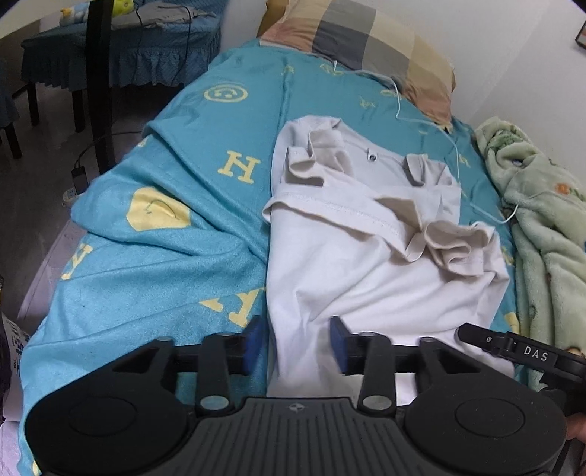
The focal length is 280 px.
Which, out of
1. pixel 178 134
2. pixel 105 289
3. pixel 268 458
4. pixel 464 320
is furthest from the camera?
pixel 178 134

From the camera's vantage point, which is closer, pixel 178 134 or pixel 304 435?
pixel 304 435

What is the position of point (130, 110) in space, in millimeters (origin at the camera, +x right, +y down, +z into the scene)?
(-646, -523, 898)

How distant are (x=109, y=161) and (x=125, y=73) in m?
0.317

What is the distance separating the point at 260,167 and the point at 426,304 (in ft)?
0.775

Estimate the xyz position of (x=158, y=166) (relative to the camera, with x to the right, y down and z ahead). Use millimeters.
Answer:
(-153, -84, 286)

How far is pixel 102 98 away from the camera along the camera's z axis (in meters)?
0.533

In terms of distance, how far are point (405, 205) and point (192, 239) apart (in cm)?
19.4

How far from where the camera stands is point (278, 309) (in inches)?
6.26

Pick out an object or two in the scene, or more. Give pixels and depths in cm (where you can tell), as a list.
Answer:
- white T-shirt (369, 279): 20.0 cm
- green fleece blanket (547, 227)
- checked pillow (369, 41): 75.4 cm

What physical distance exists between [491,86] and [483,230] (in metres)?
1.398

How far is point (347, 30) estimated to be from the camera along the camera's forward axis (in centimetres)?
73.7

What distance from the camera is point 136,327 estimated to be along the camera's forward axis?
163 mm

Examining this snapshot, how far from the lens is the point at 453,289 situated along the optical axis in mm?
228

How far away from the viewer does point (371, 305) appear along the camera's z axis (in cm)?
19.2

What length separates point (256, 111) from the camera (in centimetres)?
41.2

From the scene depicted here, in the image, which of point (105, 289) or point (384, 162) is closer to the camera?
point (105, 289)

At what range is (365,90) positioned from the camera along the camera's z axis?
2.169 ft
